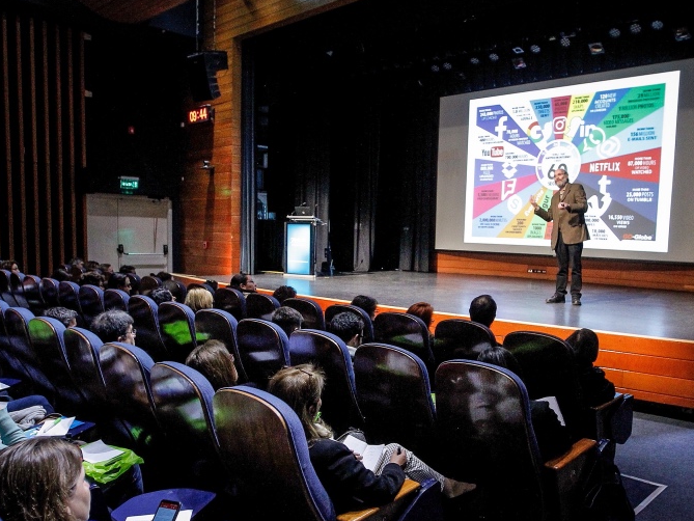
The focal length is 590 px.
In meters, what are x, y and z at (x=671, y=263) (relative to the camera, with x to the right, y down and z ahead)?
(4.63, 0.03, 8.07)

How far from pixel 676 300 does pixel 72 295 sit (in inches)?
260

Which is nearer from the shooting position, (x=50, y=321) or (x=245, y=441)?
(x=245, y=441)

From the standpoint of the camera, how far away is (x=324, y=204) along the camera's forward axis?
1101cm

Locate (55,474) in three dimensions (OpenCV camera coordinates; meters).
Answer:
(-0.56, 0.41, 1.16)

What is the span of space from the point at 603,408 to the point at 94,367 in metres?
2.30

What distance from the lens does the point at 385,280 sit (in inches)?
368

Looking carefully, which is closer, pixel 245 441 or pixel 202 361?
pixel 245 441

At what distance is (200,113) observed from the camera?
33.8 ft

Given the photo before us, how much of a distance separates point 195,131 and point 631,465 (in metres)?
9.33

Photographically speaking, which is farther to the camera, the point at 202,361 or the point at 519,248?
the point at 519,248

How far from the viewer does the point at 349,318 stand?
329 centimetres

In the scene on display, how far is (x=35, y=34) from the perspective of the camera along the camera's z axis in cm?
1005

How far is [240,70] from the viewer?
9800 mm

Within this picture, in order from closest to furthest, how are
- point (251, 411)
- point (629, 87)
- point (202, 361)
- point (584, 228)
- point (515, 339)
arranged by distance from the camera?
point (251, 411)
point (202, 361)
point (515, 339)
point (584, 228)
point (629, 87)

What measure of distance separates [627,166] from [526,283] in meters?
2.17

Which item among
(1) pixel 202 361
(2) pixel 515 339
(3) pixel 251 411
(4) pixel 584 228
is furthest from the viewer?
(4) pixel 584 228

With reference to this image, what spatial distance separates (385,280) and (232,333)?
239 inches

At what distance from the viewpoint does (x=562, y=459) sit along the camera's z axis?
208cm

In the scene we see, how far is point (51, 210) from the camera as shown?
10.2 meters

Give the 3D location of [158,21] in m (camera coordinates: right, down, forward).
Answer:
(-3.16, -4.02, 10.48)

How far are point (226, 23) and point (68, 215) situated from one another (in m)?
4.15

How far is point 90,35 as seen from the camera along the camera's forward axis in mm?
10677
